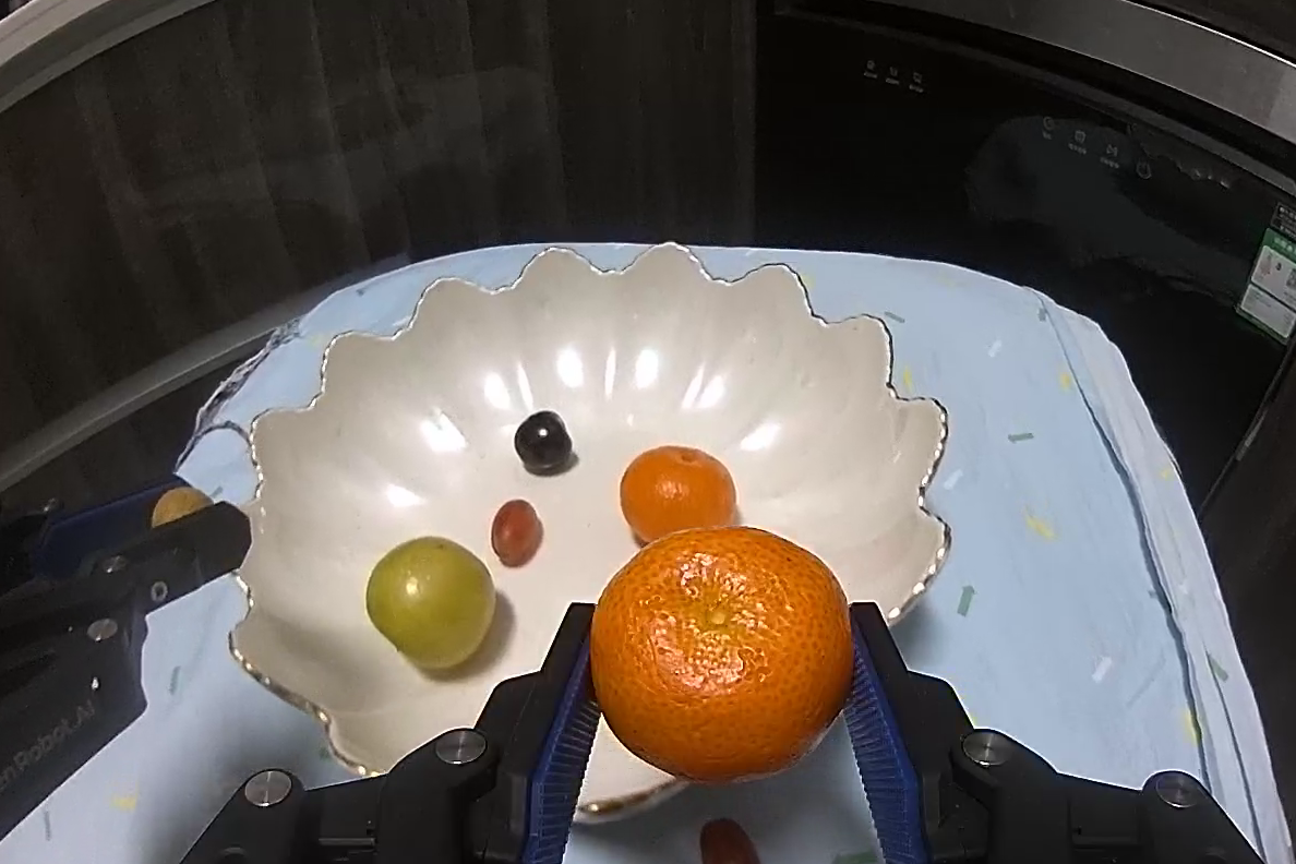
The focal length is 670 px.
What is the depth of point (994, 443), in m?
0.319
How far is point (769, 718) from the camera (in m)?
0.088
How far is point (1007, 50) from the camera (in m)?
0.408
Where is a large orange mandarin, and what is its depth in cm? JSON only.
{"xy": [720, 654], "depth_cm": 9.1}
